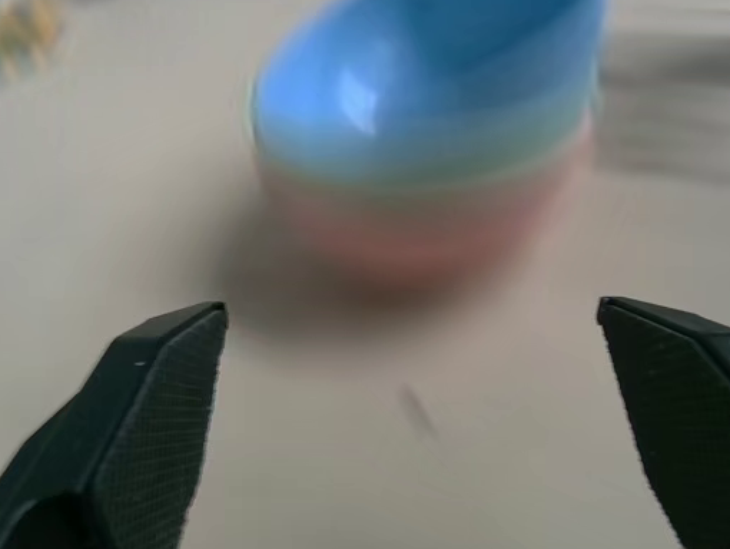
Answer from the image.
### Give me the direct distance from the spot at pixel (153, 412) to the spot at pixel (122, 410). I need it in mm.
Approx. 6 millimeters

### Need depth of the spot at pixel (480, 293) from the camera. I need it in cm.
Approx. 22.8 centimeters

